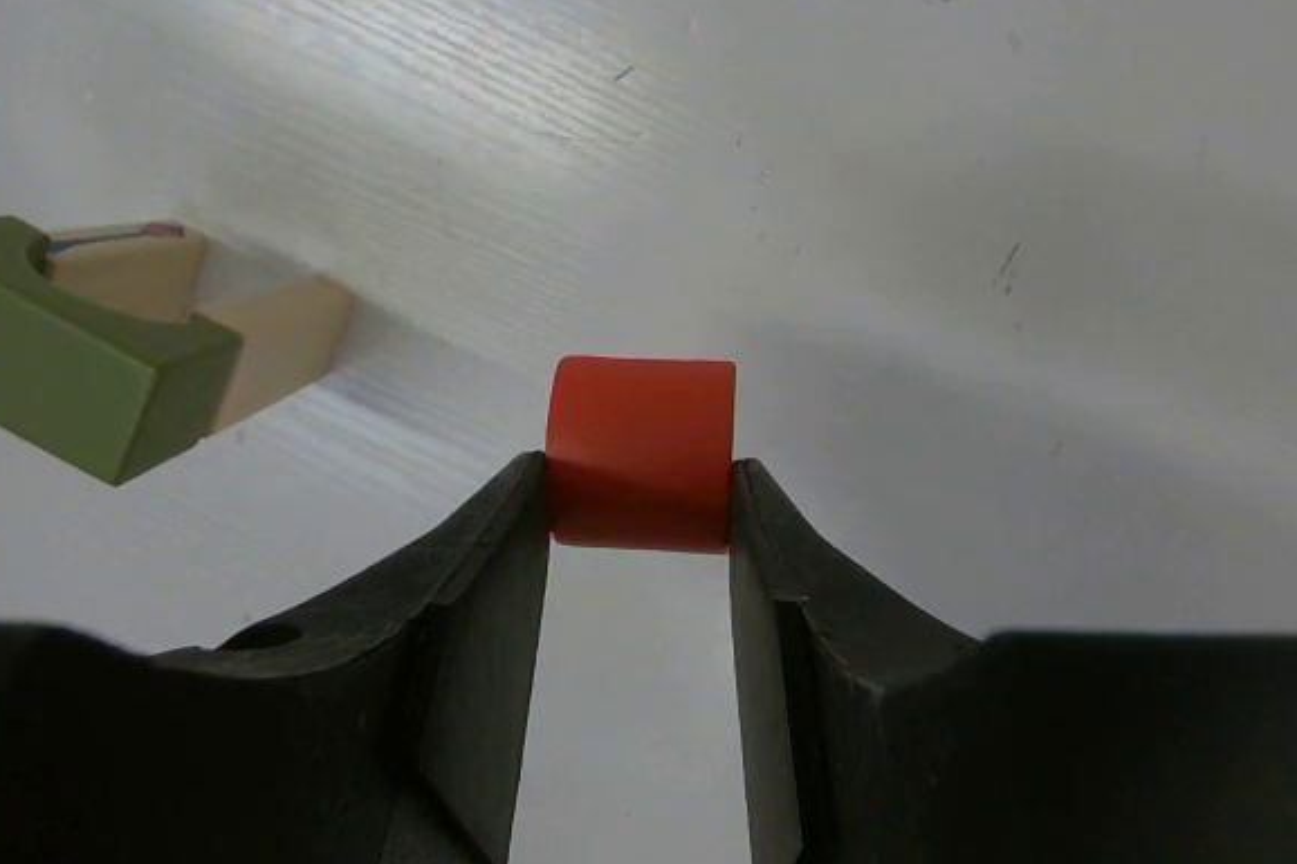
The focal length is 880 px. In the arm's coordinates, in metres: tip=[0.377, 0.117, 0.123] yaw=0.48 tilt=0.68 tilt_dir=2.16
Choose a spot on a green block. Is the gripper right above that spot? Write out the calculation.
Green block: at (106, 389)
Going straight down, the gripper lands at: (641, 466)
Gap right in the image ≈ -0.109 m
Gap up in the image ≈ 0.008 m
Image right, in the arm's axes = (cos(yaw), sin(yaw)) = (cos(0.48), sin(0.48)) = (0.887, 0.462)
Image up, in the arm's axes = (-sin(yaw), cos(yaw)) = (-0.462, 0.887)
Move = gap right × image right + gap up × image up = -0.109 × (0.887, 0.462) + 0.008 × (-0.462, 0.887) = (-0.100, -0.043) m
Goal = tip + move = (0.377, 0.117) + (-0.100, -0.043) = (0.277, 0.074) m
Distance to move = √((-0.100)² + (-0.043)²) = 0.109 m
Lined up (within 0.02 m)? 0.109 ≥ 0.02, so no
